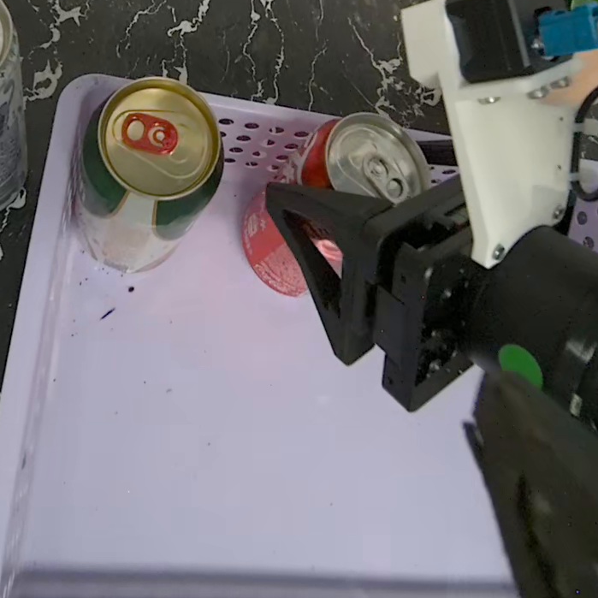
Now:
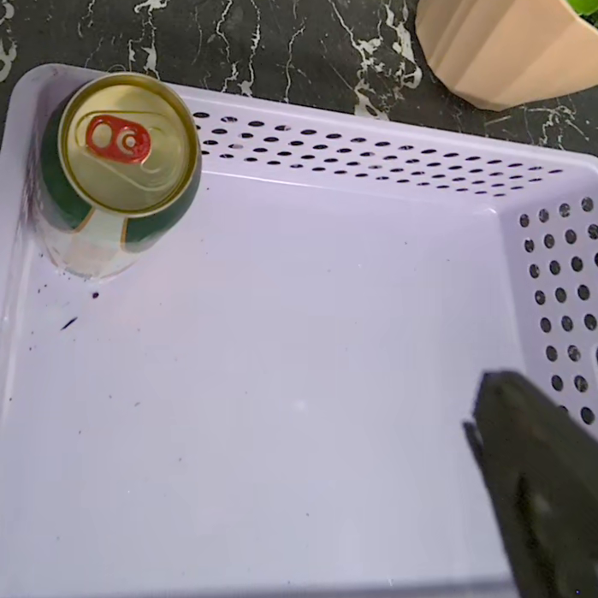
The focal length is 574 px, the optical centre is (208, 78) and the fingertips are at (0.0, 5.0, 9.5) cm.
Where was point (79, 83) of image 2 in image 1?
[117, 87]
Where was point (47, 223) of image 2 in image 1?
[88, 214]
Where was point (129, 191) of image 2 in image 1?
[160, 178]
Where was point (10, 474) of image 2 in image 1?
[55, 448]
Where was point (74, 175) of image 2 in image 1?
[112, 163]
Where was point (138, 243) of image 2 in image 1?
[168, 227]
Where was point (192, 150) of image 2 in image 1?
[215, 145]
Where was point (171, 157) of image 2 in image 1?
[196, 150]
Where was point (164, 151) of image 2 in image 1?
[190, 144]
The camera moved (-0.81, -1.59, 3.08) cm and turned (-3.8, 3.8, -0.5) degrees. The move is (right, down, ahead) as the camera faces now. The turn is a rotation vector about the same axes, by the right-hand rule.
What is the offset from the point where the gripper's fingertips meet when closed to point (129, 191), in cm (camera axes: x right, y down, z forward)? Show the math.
Match in image 1: (160, 178)
Lens distortion: small
Without the rotation = (160, 178) rotated by (3.8, -3.8, 0.5) degrees = (121, 139)
Disparity in y = 139 - 191 = -52 px
Pixels from centre = 139 - 78 = 61 px
Depth = (focal length · move down - pixels from centre · move ahead) / disparity = (574 · (-1.59) - 61 · 3.08) / (-52) = (-912.66 - 187.88) / (-52) = -1100.54 / (-52) = 21.2 cm
Right of the camera ≈ -2.9 cm
Down from the camera ≈ 3.9 cm
From the fingertips = (right, down, depth) - fingertips = (-2.9, 3.9, 21.2) - (0.0, 5.0, 9.5) = (-2.9, -1.1, 11.7) cm
Between the fingers? no
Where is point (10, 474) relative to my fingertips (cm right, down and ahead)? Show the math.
Match in image 1: (55, 448)
Lens distortion: small
Without the rotation = (55, 448) rotated by (3.8, -3.8, 0.5) degrees = (17, 401)
Disparity in y = 401 - 474 = -73 px
Pixels from centre = 401 - 78 = 323 px
Depth = (focal length · move down - pixels from centre · move ahead) / disparity = (574 · (-1.59) - 323 · 3.08) / (-73) = (-912.66 - 994.84) / (-73) = -1907.5 / (-73) = 26.1 cm
Right of the camera ≈ -9.0 cm
Down from the camera ≈ 16.8 cm
From the fingertips = (right, down, depth) - fingertips = (-9.0, 16.8, 26.1) - (0.0, 5.0, 9.5) = (-9.0, 11.8, 16.6) cm
Between the fingers? no
